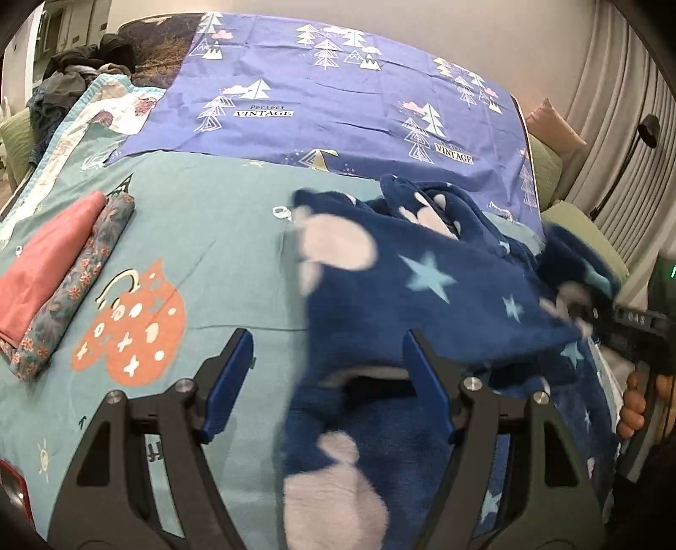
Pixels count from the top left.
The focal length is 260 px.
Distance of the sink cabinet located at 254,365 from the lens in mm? Not found
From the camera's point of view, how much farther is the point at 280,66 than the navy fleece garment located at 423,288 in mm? 513 mm
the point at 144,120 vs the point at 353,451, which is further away The point at 144,120
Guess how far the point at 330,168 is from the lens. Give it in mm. 519 mm
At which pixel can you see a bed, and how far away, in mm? 211,220, 259 mm
